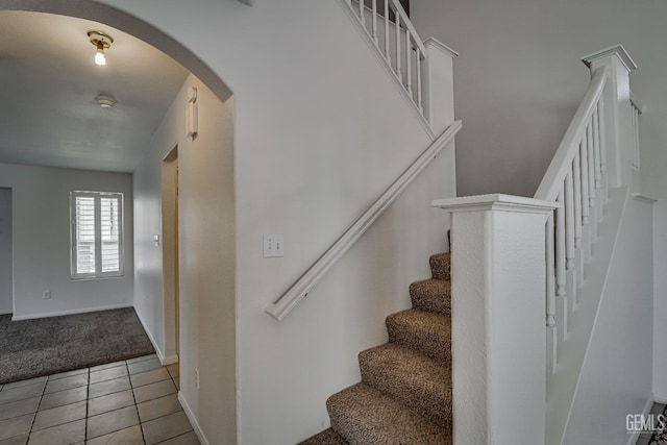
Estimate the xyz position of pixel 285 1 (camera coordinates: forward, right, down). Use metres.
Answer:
(1.63, -0.25, -1.15)

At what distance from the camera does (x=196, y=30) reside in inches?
53.2

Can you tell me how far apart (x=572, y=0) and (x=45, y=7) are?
358 cm

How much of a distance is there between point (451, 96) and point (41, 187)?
20.4 feet

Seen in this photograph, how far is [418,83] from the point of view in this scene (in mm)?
2365

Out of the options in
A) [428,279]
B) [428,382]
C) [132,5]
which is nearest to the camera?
[132,5]

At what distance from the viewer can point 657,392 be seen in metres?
2.34

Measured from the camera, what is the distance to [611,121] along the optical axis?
1.79 metres

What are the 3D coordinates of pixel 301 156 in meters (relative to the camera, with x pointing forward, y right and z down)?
(1.64, -0.17, -0.34)

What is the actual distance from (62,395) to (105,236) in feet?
11.9

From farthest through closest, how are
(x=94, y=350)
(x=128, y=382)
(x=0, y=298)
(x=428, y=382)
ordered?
(x=0, y=298) → (x=94, y=350) → (x=128, y=382) → (x=428, y=382)

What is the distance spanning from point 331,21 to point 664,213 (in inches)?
109

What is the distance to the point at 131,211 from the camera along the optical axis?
5.80 meters

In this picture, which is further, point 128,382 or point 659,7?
point 128,382

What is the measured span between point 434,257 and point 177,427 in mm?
2170

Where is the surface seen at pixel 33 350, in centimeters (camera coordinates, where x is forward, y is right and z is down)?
(364, -349, 149)

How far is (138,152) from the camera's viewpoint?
14.0ft

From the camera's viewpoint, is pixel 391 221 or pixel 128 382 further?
pixel 128 382

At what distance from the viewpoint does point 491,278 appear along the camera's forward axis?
2.93ft

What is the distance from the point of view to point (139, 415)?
7.75 feet

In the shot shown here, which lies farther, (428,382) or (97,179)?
(97,179)

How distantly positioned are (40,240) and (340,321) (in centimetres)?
579

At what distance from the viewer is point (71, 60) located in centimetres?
204
